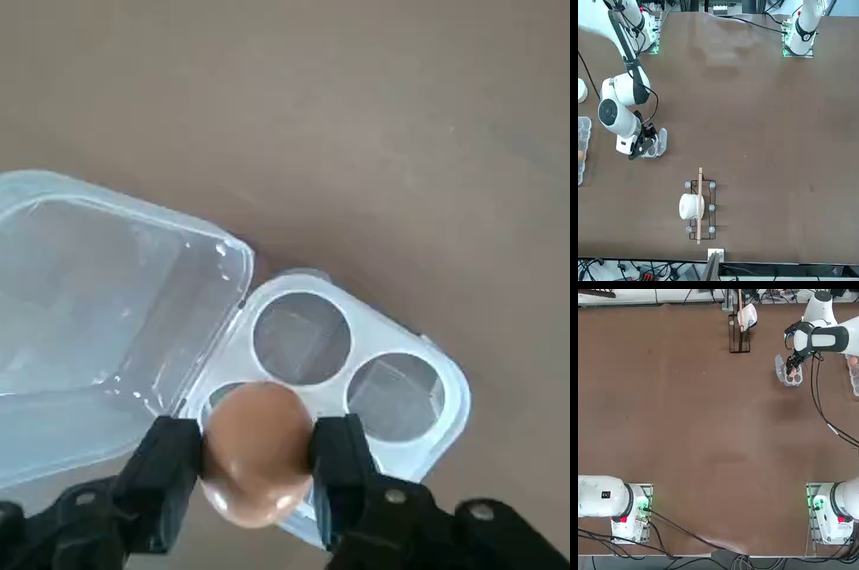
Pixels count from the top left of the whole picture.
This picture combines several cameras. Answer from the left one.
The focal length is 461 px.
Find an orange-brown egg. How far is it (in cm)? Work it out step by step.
Pixel: (255, 451)
Edges: (255, 527), (259, 381)
Span in the image = sqrt((259 - 255)^2 + (527 - 381)^2) = 146 px
Actual span: about 4.2 cm
Distance from the camera = focal length * actual span / span in the image = 461 * 4.2 / 146 = 13.3 cm
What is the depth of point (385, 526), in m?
0.089
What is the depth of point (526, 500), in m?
0.230
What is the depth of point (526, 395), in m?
0.219
